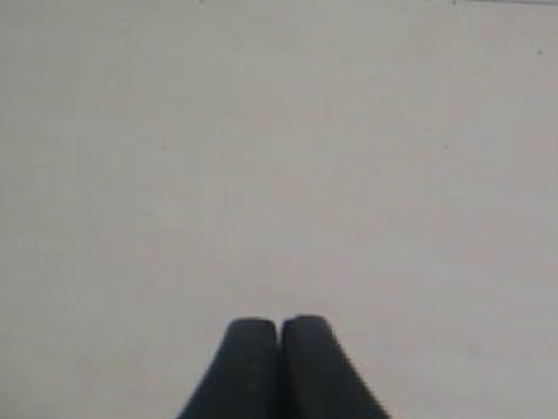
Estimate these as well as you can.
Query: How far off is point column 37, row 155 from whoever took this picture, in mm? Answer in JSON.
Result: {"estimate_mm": 635}
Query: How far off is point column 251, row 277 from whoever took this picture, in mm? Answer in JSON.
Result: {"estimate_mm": 528}
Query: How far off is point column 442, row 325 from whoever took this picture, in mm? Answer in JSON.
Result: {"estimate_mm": 470}
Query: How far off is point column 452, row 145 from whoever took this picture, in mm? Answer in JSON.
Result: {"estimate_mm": 500}
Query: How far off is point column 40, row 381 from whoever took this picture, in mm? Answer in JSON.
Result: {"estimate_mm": 568}
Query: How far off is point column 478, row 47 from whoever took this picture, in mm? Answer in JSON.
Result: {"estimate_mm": 513}
